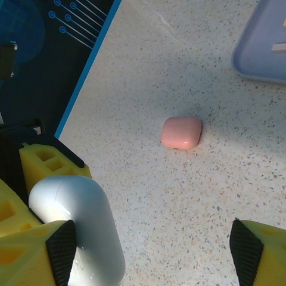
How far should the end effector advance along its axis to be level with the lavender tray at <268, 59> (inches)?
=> 8.2 in
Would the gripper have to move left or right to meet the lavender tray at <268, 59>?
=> right
